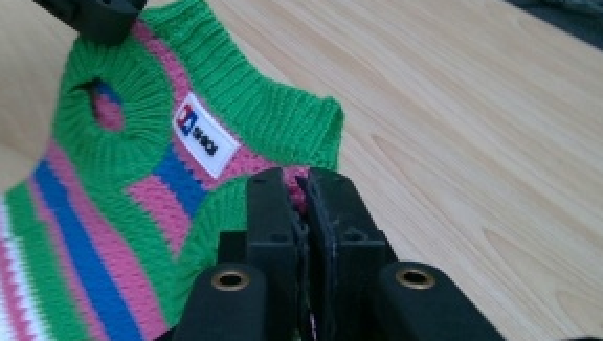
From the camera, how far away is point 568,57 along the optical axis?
317 millimetres

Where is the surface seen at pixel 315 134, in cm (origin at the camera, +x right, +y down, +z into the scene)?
(0.4, -1.1, 13.9)

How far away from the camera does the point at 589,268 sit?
219mm

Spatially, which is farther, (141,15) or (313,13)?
(313,13)

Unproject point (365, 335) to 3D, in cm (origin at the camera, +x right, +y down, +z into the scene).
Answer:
(1.1, 2.8, 7.9)

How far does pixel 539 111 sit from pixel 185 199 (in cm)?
21.8

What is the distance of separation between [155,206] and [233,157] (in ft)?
0.157

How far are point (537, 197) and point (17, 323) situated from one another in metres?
0.247

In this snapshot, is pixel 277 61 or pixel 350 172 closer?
pixel 350 172

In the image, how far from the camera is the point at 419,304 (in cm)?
6.5

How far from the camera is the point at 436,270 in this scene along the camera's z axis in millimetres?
73

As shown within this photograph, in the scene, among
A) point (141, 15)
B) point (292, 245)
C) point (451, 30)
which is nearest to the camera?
point (292, 245)

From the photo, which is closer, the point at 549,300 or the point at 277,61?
the point at 549,300

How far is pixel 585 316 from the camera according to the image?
0.204 m

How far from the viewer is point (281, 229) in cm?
8.1

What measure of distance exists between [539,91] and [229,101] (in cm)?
21.7

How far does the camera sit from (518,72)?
0.303 m

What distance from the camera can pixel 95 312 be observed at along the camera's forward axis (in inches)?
6.89

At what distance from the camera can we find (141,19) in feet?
0.568

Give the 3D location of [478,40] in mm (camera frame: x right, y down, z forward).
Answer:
(119, -88, 322)

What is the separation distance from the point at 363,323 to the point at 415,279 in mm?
13

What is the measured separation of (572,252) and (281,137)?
6.37 inches

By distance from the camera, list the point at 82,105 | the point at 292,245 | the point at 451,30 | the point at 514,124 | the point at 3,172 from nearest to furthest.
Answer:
the point at 292,245 → the point at 82,105 → the point at 3,172 → the point at 514,124 → the point at 451,30
